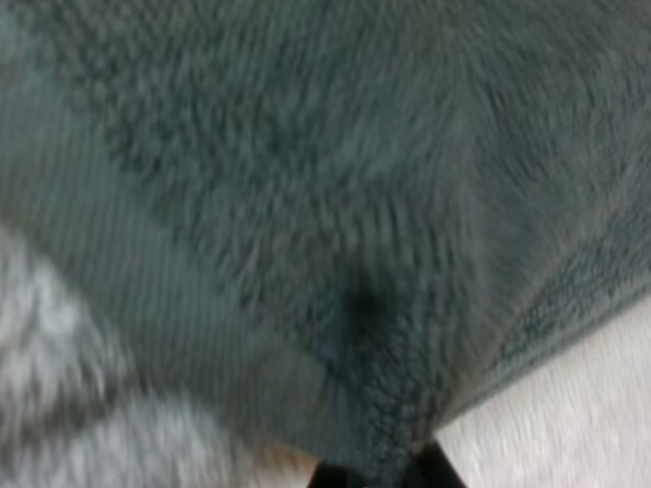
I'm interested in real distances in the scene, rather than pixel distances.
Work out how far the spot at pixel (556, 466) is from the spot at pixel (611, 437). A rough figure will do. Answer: 27 mm
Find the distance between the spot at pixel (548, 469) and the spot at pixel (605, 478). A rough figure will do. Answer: 36 mm
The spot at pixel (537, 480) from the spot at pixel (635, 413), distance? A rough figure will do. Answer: 46 mm
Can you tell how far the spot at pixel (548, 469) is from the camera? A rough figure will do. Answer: 172 mm
